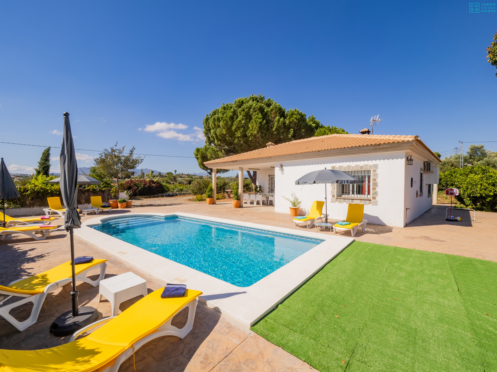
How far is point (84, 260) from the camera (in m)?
4.180
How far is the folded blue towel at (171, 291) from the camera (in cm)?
296.1
